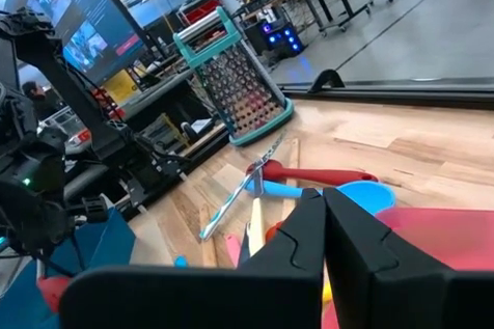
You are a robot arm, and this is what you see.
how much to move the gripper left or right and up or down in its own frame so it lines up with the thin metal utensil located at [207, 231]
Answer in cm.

13.2 cm to the left, then 23.2 cm down

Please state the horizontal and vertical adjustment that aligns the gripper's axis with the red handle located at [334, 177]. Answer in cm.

4.3 cm to the right, then 13.6 cm down

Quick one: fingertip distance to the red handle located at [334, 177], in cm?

roughly 32.2 cm

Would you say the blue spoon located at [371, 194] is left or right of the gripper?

right

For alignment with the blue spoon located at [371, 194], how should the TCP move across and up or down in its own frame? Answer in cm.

7.4 cm to the right, then 12.3 cm down

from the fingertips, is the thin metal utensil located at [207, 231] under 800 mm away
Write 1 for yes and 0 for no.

1

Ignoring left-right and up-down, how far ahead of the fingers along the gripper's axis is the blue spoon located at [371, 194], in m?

roughly 0.222 m

